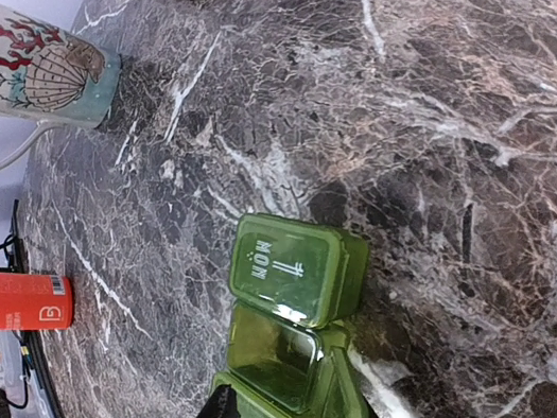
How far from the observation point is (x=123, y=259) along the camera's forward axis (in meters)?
0.227

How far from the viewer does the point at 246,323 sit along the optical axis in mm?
122

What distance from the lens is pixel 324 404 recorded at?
0.092 metres

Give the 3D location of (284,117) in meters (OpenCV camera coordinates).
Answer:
(0.003, -0.037, 0.145)

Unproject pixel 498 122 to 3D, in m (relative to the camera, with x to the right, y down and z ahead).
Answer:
(0.063, -0.025, 0.090)

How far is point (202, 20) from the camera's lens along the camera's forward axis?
0.657ft

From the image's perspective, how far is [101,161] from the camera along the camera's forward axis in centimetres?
27.4

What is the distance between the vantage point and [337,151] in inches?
4.98

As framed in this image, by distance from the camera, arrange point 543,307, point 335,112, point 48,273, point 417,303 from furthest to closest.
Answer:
point 48,273, point 335,112, point 417,303, point 543,307

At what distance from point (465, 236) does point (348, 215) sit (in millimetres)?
40

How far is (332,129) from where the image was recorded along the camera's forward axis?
129 millimetres

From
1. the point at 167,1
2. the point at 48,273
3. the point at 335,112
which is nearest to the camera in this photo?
the point at 335,112

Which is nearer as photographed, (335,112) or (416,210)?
(416,210)

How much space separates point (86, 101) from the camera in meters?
0.262

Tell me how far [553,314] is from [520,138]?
0.049m

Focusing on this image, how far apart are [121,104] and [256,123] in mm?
164

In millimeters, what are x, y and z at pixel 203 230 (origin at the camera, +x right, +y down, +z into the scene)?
(-36, 10, 171)

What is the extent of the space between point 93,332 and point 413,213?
0.857 ft

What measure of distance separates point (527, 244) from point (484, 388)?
0.042m

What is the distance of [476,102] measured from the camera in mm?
95

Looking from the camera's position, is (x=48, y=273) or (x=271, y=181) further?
(x=48, y=273)

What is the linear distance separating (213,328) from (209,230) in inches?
1.79

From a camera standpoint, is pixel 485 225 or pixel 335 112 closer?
pixel 485 225
